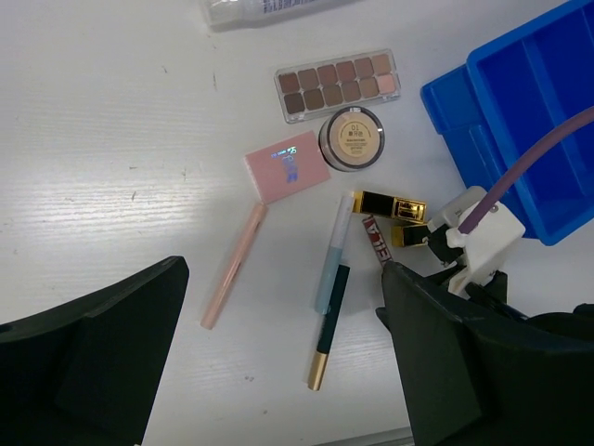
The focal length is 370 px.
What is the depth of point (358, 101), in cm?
38.1
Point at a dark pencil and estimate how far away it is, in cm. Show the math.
Position in the image: (320, 360)
Opposite edges: (312, 389), (345, 266)
Size in pixels = sqrt((345 - 312)^2 + (389 - 266)^2) = 127 px
Real size: about 13.1 cm
Distance = focal length * real size / size in pixels = 370 * 13.1 / 127 = 38.2 cm
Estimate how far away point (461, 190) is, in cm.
41.7
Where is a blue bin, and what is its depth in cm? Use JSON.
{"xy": [524, 83], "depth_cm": 37.7}
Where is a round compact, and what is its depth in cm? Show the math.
Position in the image: (351, 137)
Opposite edges: (321, 149), (383, 129)
Size in pixels = sqrt((383 - 321)^2 + (149 - 129)^2) = 65 px
Real size: about 6.6 cm
Distance = focal length * real size / size in pixels = 370 * 6.6 / 65 = 37.6 cm
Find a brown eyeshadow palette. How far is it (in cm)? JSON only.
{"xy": [314, 90], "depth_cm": 36.8}
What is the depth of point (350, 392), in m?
0.393
